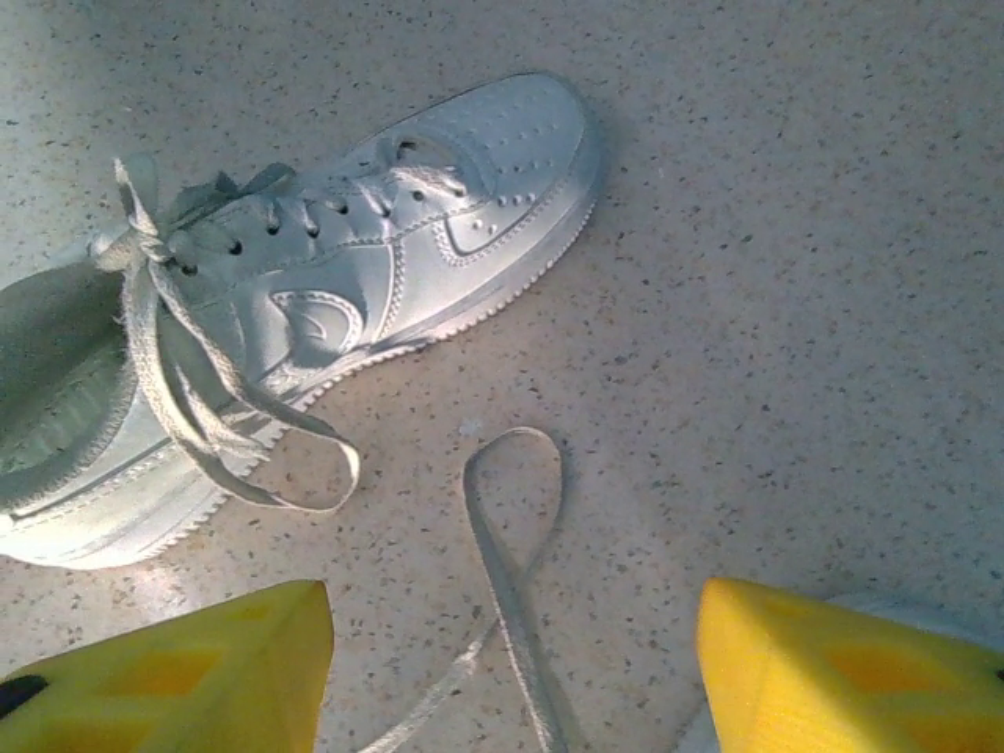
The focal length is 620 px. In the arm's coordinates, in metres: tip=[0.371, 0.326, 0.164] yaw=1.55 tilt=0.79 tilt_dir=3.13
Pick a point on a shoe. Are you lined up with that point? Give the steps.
Shoe: pixel (200, 322)
Spot straight below the gripper: (516, 602)
Gap right in the picture ≈ -0.088 m
Gap up in the picture ≈ 0.075 m
Picture right, in the arm's axes = (cos(yaw), sin(yaw)) = (cos(1.55), sin(1.55)) = (0.021, 1.000)
Picture up, in the arm's axes = (-sin(yaw), cos(yaw)) = (-1.000, 0.021)
Move = gap right × picture right + gap up × picture up = -0.088 × (0.021, 1.000) + 0.075 × (-1.000, 0.021) = (-0.077, -0.086) m
New position = tip + move = (0.371, 0.326) + (-0.077, -0.086) = (0.294, 0.240) m
Length of the move = √((-0.077)² + (-0.086)²) = 0.115 m
Lined up (within 0.02 m)? 0.115 ≥ 0.02, so no
